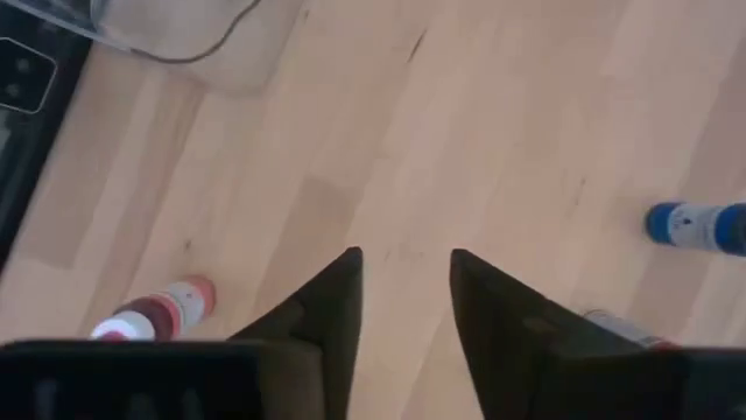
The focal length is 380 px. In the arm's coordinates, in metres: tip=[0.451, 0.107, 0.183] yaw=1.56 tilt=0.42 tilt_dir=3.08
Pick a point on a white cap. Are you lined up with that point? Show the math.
White cap: at (128, 324)
Where the gripper would land: (380, 245)
Offset right in the image ≈ -0.140 m
Offset up in the image ≈ -0.041 m
Image right, in the arm's axes = (cos(yaw), sin(yaw)) = (cos(1.56), sin(1.56)) = (0.011, 1.000)
Image up, in the arm's axes = (-sin(yaw), cos(yaw)) = (-1.000, 0.011)
Move = offset right · image right + offset up · image up = -0.140 · (0.011, 1.000) + (-0.041) · (-1.000, 0.011) = (0.039, -0.140) m
New position = tip + move = (0.451, 0.107) + (0.039, -0.140) = (0.490, -0.033) m
Length of the move = √(0.039² + (-0.140)²) = 0.145 m
Lined up (within 0.02 m)? 0.145 ≥ 0.02, so no
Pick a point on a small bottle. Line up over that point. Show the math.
Small bottle: at (684, 225)
Where the gripper would land: (380, 245)
Offset right in the image ≈ 0.221 m
Offset up in the image ≈ 0.016 m
Image right, in the arm's axes = (cos(yaw), sin(yaw)) = (cos(1.56), sin(1.56)) = (0.011, 1.000)
Image up, in the arm's axes = (-sin(yaw), cos(yaw)) = (-1.000, 0.011)
Move = offset right · image right + offset up · image up = 0.221 · (0.011, 1.000) + 0.016 · (-1.000, 0.011) = (-0.014, 0.221) m
New position = tip + move = (0.451, 0.107) + (-0.014, 0.221) = (0.437, 0.328) m
Length of the move = √((-0.014)² + 0.221²) = 0.221 m
Lined up already (within 0.02 m)? 0.221 ≥ 0.02, so no
